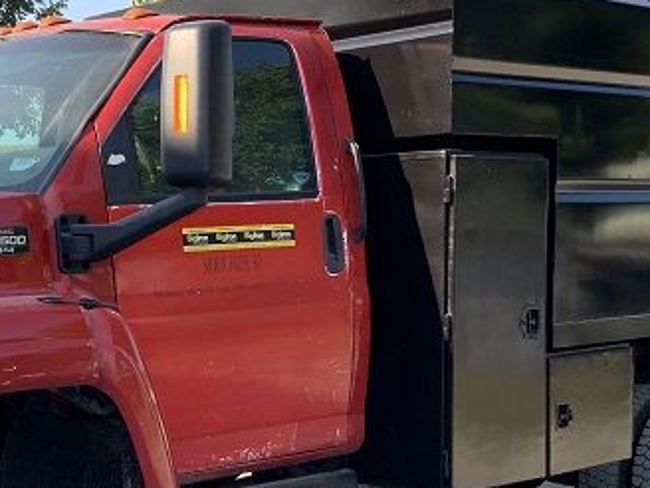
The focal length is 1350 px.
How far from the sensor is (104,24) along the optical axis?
196 inches

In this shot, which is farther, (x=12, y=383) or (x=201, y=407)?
(x=201, y=407)

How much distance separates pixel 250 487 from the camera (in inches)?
199

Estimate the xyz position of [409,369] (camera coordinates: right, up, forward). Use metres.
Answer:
(0.33, -0.50, 5.39)

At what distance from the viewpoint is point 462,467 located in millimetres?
5382

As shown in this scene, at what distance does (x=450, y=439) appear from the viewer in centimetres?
532

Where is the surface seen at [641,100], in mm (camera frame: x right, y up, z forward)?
(1385, 624, 6197)

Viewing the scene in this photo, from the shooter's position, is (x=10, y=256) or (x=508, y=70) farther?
(x=508, y=70)

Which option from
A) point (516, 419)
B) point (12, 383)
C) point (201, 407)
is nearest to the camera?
point (12, 383)

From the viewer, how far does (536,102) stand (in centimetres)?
563

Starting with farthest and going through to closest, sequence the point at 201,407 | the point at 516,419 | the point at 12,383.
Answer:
the point at 516,419, the point at 201,407, the point at 12,383

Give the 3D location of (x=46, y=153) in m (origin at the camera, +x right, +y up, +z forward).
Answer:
(-0.92, 0.30, 4.44)

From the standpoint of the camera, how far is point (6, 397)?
4.23 m

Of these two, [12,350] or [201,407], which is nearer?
[12,350]

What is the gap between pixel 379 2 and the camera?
17.9ft

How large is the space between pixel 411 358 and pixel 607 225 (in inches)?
47.8

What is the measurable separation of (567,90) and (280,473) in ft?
6.52

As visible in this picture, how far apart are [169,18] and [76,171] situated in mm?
825

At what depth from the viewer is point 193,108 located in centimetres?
415

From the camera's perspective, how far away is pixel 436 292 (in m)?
5.32

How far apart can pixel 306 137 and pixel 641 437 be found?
2.55 metres

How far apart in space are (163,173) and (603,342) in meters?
2.55

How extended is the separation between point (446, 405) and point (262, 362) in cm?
84
